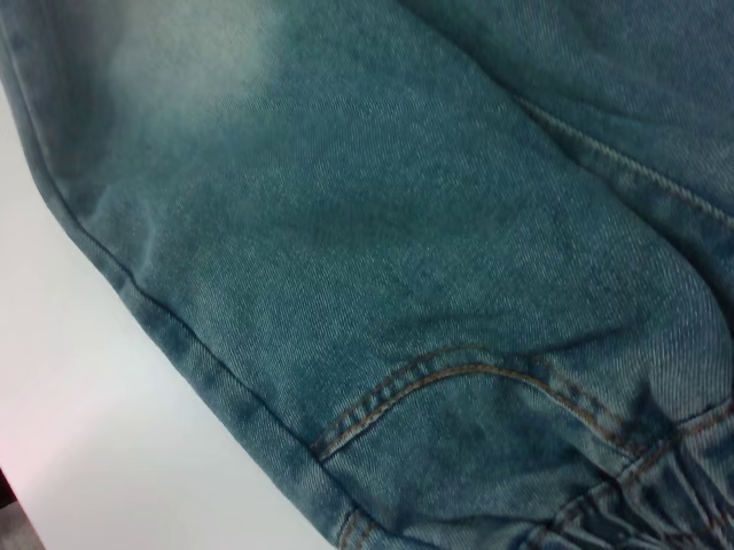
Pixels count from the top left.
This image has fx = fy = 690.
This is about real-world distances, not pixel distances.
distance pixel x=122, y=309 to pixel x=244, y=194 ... 8.1cm.
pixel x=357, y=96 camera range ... 26.9cm.
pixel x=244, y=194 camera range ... 28.1cm.
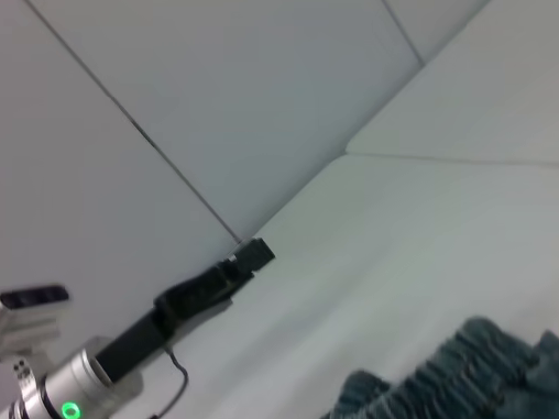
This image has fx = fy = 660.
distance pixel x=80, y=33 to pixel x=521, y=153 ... 52.2cm.
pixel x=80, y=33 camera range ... 81.1cm.
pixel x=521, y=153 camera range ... 64.5cm.
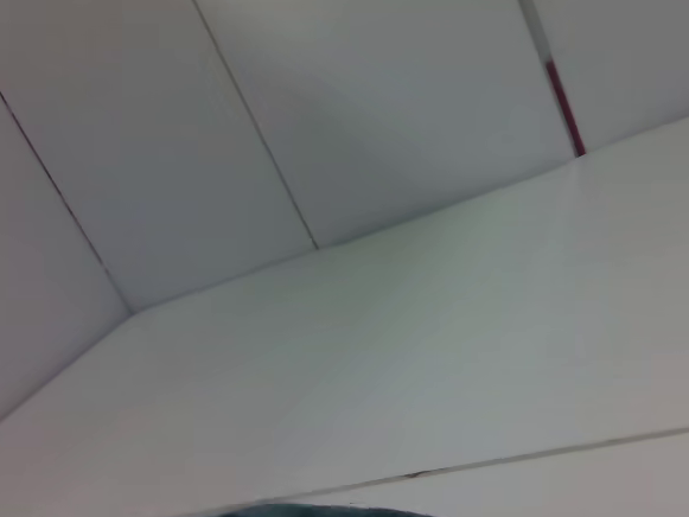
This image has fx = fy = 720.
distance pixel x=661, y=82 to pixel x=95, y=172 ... 75.4cm.
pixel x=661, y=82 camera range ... 77.0cm.
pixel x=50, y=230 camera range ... 109.1cm.
